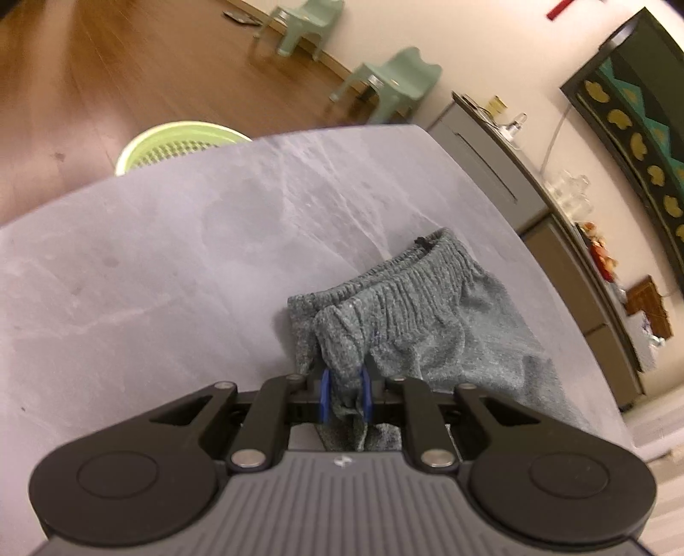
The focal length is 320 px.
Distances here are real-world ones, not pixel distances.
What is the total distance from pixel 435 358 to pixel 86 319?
0.187 meters

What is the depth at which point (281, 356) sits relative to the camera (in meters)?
0.162

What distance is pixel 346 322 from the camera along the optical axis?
146 millimetres

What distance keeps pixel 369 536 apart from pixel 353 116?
5.856 ft

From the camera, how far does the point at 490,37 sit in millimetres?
1156

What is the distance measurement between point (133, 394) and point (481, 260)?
0.352 metres

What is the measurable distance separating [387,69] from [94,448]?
75.25 inches

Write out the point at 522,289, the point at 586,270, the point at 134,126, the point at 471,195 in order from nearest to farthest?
the point at 522,289
the point at 471,195
the point at 134,126
the point at 586,270

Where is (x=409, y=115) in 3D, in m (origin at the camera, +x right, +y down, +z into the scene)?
(0.375, -1.026, 1.612)

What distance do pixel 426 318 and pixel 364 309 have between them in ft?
0.170

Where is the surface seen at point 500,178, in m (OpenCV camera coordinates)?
(0.682, -0.499, 1.209)

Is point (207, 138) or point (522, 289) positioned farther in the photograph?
point (207, 138)

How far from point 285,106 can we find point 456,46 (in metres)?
1.018

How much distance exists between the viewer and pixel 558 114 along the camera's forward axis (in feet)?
3.833

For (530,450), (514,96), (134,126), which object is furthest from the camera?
(514,96)

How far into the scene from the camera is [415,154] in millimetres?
402

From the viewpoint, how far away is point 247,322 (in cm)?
16.2

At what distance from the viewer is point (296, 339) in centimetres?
16.6

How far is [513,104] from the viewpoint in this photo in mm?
1290

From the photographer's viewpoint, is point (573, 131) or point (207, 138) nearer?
point (207, 138)

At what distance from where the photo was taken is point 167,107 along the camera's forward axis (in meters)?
0.921

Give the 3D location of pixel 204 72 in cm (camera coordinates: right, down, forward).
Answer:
(-65.9, -103.7, 112.8)
